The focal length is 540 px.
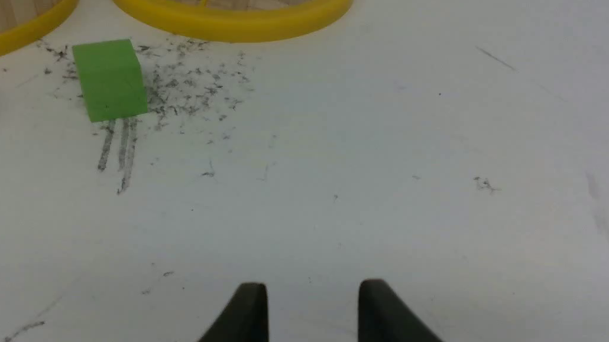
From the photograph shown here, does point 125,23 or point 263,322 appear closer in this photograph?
point 263,322

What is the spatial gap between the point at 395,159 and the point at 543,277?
104 mm

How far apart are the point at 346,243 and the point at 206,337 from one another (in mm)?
188

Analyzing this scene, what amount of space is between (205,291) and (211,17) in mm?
229

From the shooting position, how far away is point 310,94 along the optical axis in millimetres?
367

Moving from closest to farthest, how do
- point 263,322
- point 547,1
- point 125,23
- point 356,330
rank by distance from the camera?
1. point 263,322
2. point 356,330
3. point 125,23
4. point 547,1

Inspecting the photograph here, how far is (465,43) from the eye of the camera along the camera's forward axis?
1.433 ft

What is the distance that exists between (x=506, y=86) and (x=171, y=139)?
24.2cm

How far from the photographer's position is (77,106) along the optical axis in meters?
0.335

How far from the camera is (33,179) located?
0.938 ft

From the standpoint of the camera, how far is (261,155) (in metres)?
0.317

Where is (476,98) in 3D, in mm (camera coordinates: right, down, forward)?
(120, -51, 382)

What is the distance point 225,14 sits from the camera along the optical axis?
401 millimetres

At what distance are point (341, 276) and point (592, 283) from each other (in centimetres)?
12.6

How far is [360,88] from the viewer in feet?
1.239

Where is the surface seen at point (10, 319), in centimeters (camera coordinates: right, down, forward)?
(-12.5, 6.3, 22.5)

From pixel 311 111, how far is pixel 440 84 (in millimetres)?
103

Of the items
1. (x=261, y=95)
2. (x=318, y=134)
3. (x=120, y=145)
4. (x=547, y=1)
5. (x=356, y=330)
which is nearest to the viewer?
(x=356, y=330)

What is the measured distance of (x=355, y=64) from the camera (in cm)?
40.1

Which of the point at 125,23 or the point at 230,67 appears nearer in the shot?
the point at 230,67

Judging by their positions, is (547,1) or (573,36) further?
(547,1)

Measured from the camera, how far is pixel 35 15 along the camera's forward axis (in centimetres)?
37.8

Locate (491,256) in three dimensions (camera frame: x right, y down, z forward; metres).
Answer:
(0.095, 0.044, 0.277)
